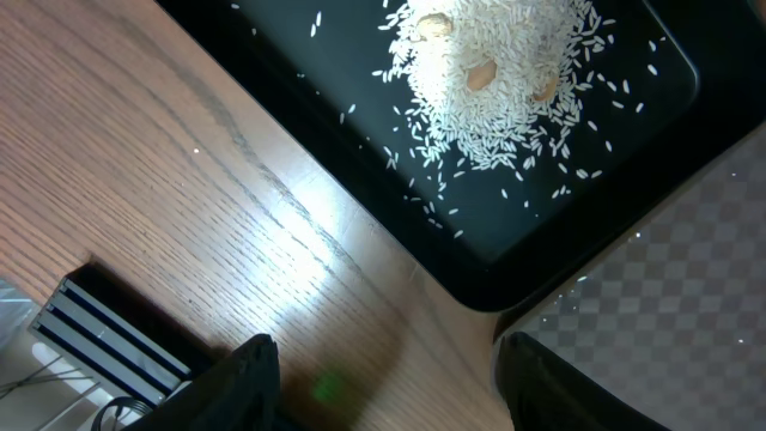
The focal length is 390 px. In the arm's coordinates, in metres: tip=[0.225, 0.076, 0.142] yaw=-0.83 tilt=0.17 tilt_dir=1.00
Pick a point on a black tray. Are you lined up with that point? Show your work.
Black tray: pixel (522, 247)
Where the gripper would land: (396, 201)
Error right in the picture: about 0.079 m
Error up in the picture: about -0.028 m
Picture right, in the arm's axes = (cos(yaw), sin(yaw)) = (cos(-0.83), sin(-0.83)) = (0.675, -0.738)
Picture up, in the arm's axes = (-sin(yaw), cos(yaw)) = (0.738, 0.675)
Move = error right * picture right + error up * picture up = 0.079 * (0.675, -0.738) + (-0.028) * (0.738, 0.675) = (0.033, -0.077) m
New position = tip + move = (0.225, 0.076) + (0.033, -0.077) = (0.258, -0.001) m
Length of the move = sqrt(0.033^2 + (-0.077)^2) = 0.084 m
Lined up (within 0.02 m)? 0.084 >= 0.02, so no
